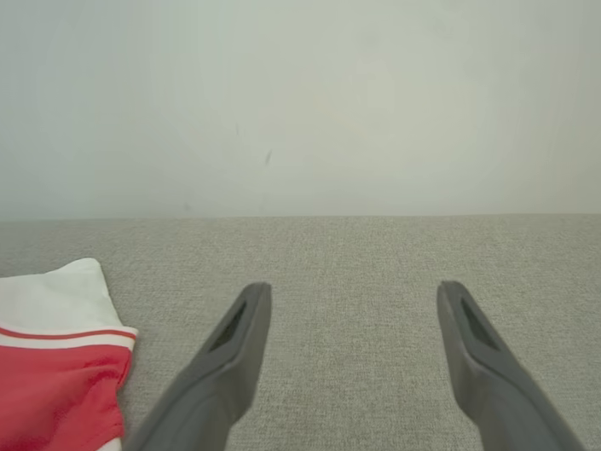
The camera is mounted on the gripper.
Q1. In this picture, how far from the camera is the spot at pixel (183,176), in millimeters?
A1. 561

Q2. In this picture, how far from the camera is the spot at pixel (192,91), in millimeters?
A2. 503

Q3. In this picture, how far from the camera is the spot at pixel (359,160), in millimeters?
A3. 520

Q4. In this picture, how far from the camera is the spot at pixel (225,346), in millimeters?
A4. 86

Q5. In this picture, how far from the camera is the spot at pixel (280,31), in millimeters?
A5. 459

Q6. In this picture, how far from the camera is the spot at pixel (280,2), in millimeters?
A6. 446

